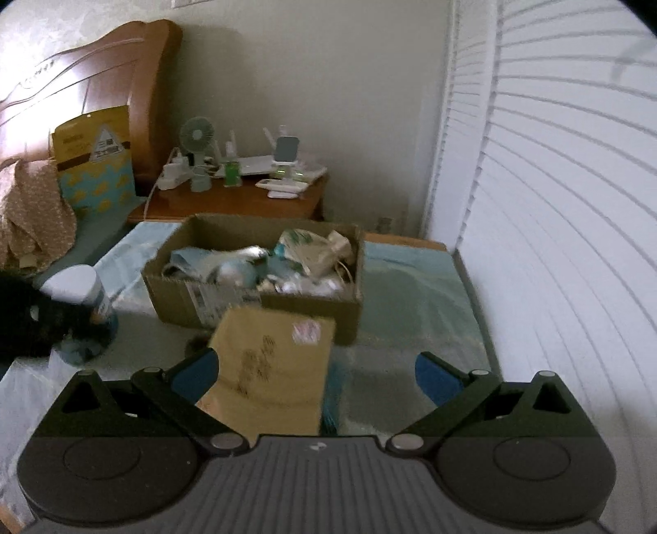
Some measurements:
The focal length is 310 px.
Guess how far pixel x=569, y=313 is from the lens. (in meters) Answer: 0.182
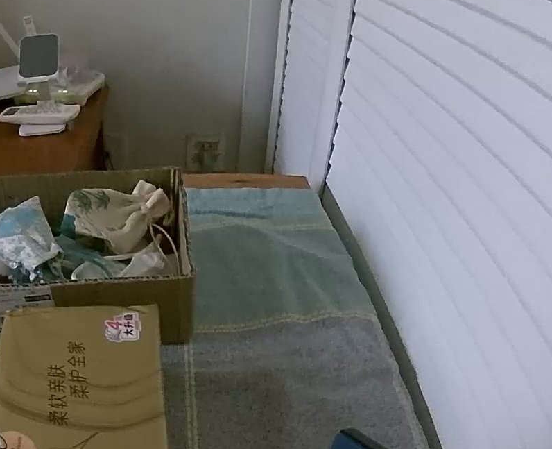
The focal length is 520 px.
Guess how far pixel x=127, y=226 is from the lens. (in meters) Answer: 0.361
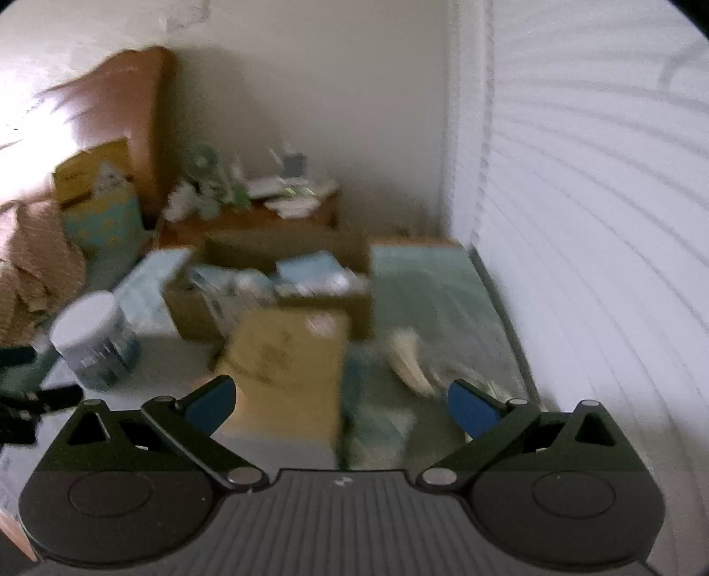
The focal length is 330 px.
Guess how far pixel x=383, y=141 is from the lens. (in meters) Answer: 0.881
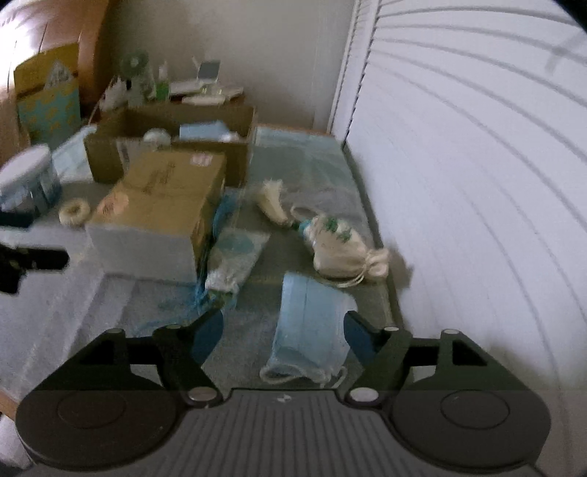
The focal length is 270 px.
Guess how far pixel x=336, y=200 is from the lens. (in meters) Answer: 0.318
